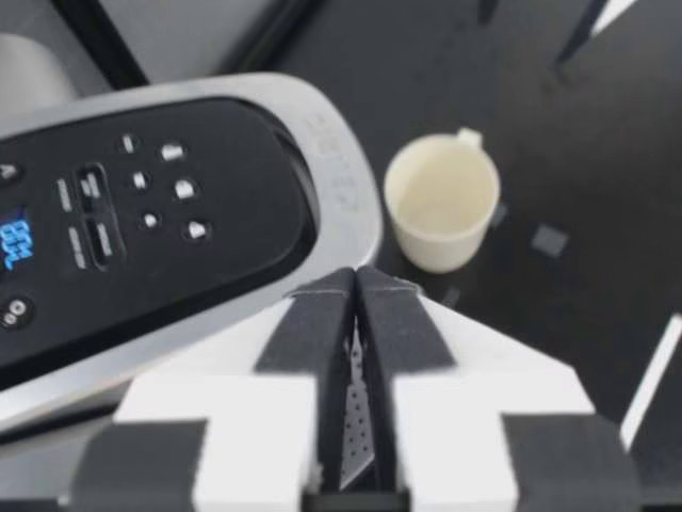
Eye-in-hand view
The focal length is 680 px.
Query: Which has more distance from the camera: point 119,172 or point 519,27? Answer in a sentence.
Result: That would be point 519,27.
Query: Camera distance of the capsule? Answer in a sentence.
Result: I don't see any capsule in this image.
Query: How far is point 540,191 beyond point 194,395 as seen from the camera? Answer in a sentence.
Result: I'd say 18.6 inches.
